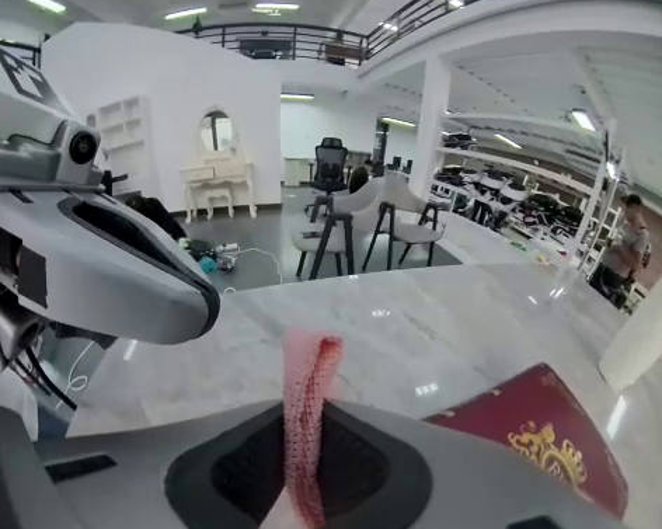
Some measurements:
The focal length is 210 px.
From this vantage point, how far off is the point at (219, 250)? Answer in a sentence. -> Along the camera's viewing axis, the point at (219, 250) is 186.8 cm out.
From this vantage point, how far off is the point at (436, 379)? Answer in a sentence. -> Along the camera's viewing axis, the point at (436, 379) is 17.4 cm out.
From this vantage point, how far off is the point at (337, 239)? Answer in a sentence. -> Along the camera's viewing axis, the point at (337, 239) is 118.9 cm out.
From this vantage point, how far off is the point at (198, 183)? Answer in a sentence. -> Along the camera's viewing axis, the point at (198, 183) is 253.4 cm out.
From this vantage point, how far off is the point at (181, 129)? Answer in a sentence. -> Along the camera's viewing axis, the point at (181, 129) is 237.1 cm out.
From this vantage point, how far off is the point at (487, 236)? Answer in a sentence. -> Along the camera's viewing axis, the point at (487, 236) is 234.3 cm out.
